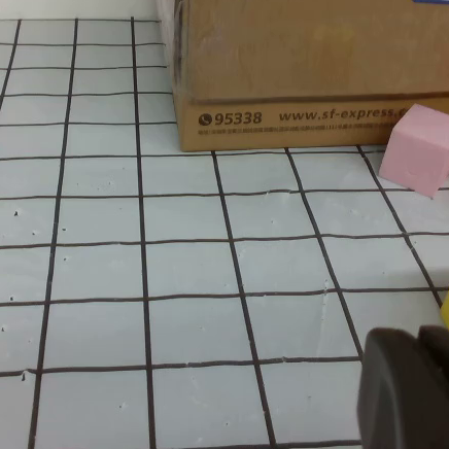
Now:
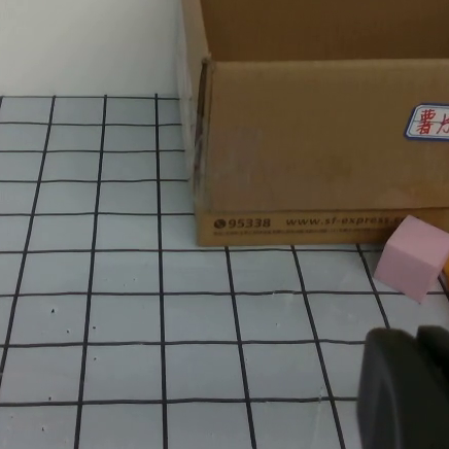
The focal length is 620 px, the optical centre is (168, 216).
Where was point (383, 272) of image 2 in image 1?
[389, 165]
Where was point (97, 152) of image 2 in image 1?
[68, 69]
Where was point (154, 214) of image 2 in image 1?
[132, 124]
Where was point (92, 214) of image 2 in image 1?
[62, 124]
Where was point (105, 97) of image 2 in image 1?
[76, 19]
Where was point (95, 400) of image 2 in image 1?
[64, 299]
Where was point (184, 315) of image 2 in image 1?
[168, 216]
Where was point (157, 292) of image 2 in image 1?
[135, 195]
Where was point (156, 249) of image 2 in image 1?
[134, 155]
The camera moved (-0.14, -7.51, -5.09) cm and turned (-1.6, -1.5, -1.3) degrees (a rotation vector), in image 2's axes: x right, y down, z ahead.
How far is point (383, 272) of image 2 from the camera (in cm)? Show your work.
In image 1: (389, 165)
Lens distortion: small
With the camera's turn undone = (389, 165) rotated by (1.6, 1.5, 1.3) degrees = (409, 152)
Shift in y = 152 - 272 = -120 px
Pixels from centre = 152 - 216 = -64 px
Depth = (focal length * move down - pixels from centre * move ahead) / shift = (620 * (-7.51) - (-64) * (-5.09)) / (-120) = (-4656.2 - 325.76) / (-120) = -4981.96 / (-120) = 41.5 cm
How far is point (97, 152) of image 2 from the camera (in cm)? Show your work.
In image 1: (68, 69)
Lens distortion: small
With the camera's turn undone = (68, 69) rotated by (1.6, 1.5, 1.3) degrees = (88, 49)
Shift in y = 49 - 152 = -103 px
Pixels from centre = 49 - 216 = -167 px
Depth = (focal length * move down - pixels from centre * move ahead) / shift = (620 * (-7.51) - (-167) * (-5.09)) / (-103) = (-4656.2 - 850.03) / (-103) = -5506.23 / (-103) = 53.5 cm
